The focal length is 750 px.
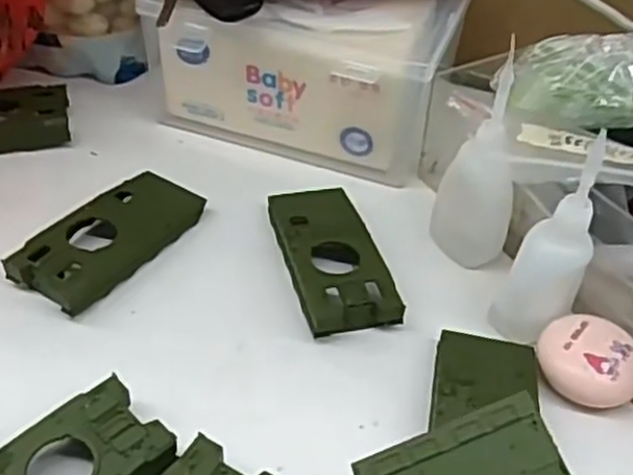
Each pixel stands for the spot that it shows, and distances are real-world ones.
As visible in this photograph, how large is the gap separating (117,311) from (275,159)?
15.3 centimetres

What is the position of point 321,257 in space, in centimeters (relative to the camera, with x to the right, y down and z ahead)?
(0.3, 1.0, 38.6)

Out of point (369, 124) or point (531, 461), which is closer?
point (531, 461)

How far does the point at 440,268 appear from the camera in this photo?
0.409m

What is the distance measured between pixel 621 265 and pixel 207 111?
0.265m

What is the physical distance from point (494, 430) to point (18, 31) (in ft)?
1.333

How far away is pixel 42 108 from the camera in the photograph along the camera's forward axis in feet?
1.544

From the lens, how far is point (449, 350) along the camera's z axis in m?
0.353

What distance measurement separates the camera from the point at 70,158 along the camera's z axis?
18.18 inches

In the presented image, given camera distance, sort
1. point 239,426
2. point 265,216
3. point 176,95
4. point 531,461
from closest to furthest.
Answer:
point 531,461, point 239,426, point 265,216, point 176,95

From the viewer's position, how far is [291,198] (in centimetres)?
43.0

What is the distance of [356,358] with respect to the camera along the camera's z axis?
35.9 cm

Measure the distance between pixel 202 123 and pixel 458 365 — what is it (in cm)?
24.0

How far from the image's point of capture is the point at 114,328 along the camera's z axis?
0.363 m

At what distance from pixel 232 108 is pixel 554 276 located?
0.736 feet

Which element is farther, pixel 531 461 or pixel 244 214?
pixel 244 214

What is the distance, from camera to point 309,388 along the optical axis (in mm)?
345

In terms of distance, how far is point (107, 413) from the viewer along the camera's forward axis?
1.003ft

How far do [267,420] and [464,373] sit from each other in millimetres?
92

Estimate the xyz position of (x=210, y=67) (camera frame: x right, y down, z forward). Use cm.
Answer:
(-6.4, -10.2, 45.4)

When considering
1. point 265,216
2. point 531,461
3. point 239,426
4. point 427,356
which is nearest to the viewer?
point 531,461

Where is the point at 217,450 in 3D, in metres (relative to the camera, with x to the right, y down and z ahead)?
(-0.040, 0.085, 0.297)

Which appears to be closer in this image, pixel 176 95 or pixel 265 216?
pixel 265 216
